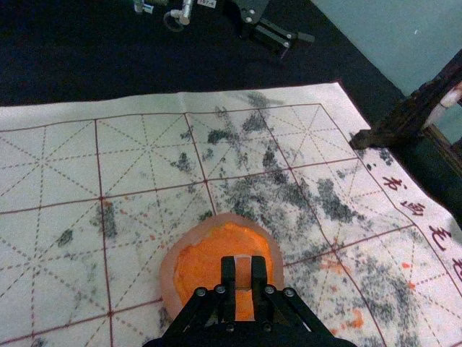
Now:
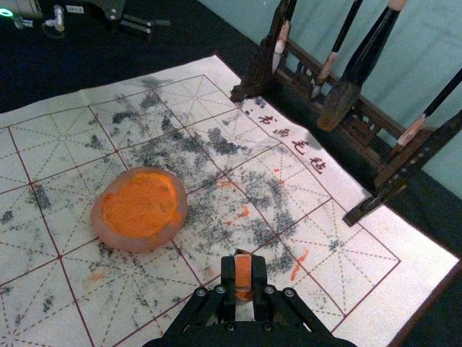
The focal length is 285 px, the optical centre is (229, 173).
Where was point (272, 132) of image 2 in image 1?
[400, 204]
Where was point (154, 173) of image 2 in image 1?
[247, 228]
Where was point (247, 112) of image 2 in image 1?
[368, 166]
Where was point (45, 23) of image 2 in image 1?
[170, 13]
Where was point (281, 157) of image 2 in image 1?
[414, 248]
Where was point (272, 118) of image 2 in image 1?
[400, 182]
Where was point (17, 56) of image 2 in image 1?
[124, 40]
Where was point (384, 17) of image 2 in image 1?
out of view
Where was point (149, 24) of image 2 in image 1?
[288, 36]
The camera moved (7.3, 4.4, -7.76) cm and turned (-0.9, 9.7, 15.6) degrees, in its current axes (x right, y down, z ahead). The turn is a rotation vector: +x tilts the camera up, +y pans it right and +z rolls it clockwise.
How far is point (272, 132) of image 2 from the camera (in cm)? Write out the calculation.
Same point in image 1: (400, 204)
Lens distortion: small
Without the rotation = (400, 204) rotated by (0.9, -9.7, -15.6) degrees = (342, 160)
Shift in x = 342 − 272 = 70 px
Pixels from centre = 342 − 229 = 113 px
Depth = (focal length × move right − pixels from centre × move ahead) ÷ shift = (285 × 7.3 − 113 × (-7.76)) ÷ 70 = (2080.5 − (-876.88)) ÷ 70 = 2957.38 ÷ 70 = 42.2 cm
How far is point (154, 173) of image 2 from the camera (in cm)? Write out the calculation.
Same point in image 1: (247, 228)
Lens distortion: small
Without the rotation = (247, 228) rotated by (0.9, -9.7, -15.6) degrees = (213, 223)
Shift in x = 213 − 154 = 59 px
Pixels from centre = 213 − 229 = -16 px
Depth = (focal length × move right − pixels from centre × move ahead) ÷ shift = (285 × 7.3 − (-16) × (-7.76)) ÷ 59 = (2080.5 − 124.16) ÷ 59 = 1956.34 ÷ 59 = 33.2 cm
